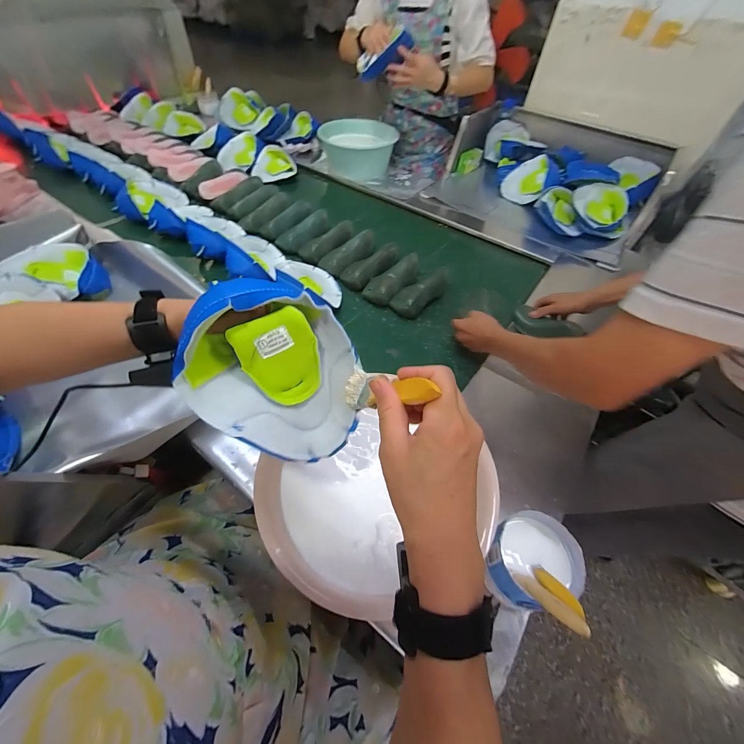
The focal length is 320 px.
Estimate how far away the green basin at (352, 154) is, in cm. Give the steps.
Edges: (316, 137), (398, 137)
Physical size parallel to the image plane ≈ 33.9 cm
Size in the image = 398 - 316 = 82 px
Depth = focal length · physical size / size in the image = 320 · 33.9 / 82 = 132.3 cm
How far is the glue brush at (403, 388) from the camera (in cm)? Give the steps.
Edges: (345, 387), (439, 397)
Physical size parallel to the image plane ≈ 8.5 cm
Size in the image = √((439 - 345)² + (397 - 387)²) = 95 px
Depth = focal length · physical size / size in the image = 320 · 8.5 / 95 = 28.6 cm
